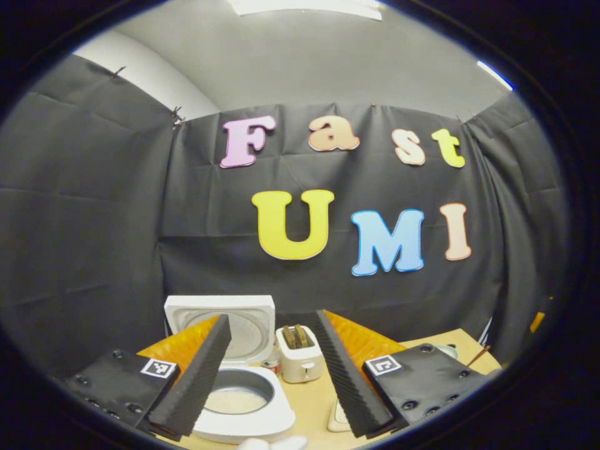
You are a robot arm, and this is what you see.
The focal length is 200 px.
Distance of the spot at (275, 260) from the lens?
I'd say 86.3 cm.

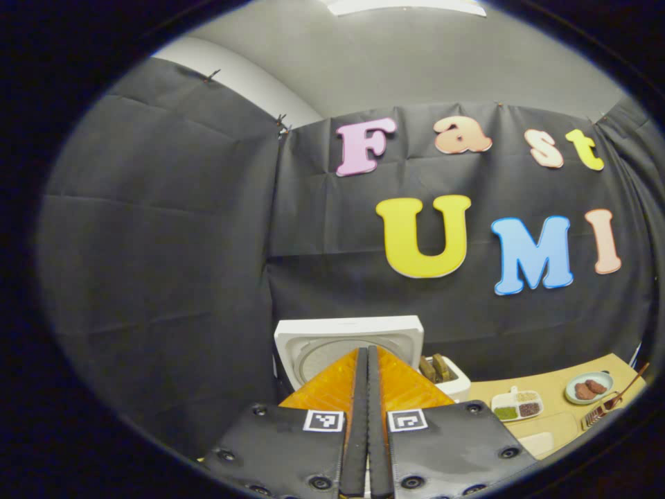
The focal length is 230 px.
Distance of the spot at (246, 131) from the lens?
I'd say 93.8 cm.

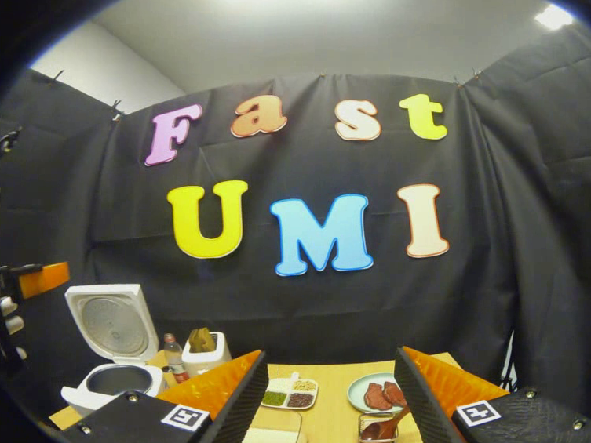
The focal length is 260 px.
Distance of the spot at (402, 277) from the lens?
I'd say 81.2 cm.

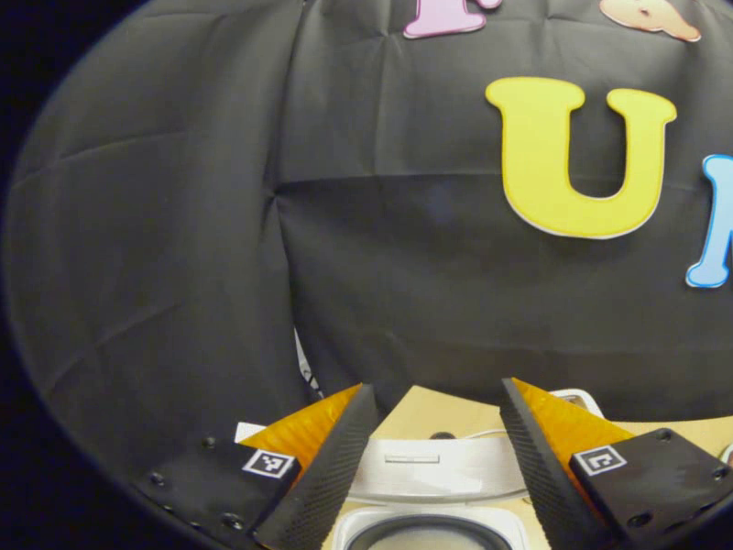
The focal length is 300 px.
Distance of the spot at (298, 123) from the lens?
I'd say 64.6 cm.

